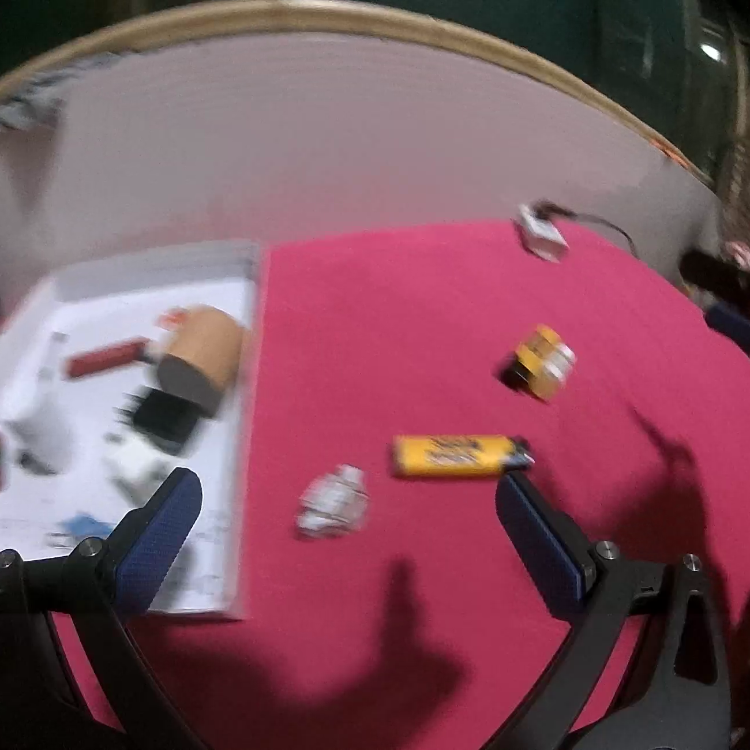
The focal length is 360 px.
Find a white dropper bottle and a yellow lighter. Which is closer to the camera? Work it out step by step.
White dropper bottle: at (49, 435), depth ≈ 15.0 cm
Yellow lighter: at (459, 456), depth ≈ 18.4 cm
Depths: 15.0 < 18.4
Closer to the camera: white dropper bottle
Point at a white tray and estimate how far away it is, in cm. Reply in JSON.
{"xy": [232, 415], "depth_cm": 21.3}
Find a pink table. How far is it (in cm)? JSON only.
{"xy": [411, 322], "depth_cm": 28.5}
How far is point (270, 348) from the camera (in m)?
0.261
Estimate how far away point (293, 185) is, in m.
0.344
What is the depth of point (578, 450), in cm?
19.8
